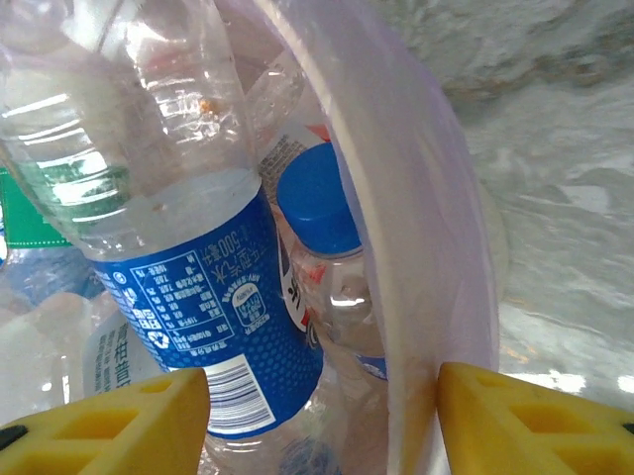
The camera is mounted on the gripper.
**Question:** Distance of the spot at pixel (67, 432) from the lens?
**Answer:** About 6.3 centimetres.

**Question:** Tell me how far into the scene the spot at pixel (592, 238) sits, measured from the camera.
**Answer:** About 29.9 centimetres.

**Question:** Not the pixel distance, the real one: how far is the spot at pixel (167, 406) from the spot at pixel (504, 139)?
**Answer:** About 33.9 centimetres.

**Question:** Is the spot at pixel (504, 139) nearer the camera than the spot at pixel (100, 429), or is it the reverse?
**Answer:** The spot at pixel (100, 429).

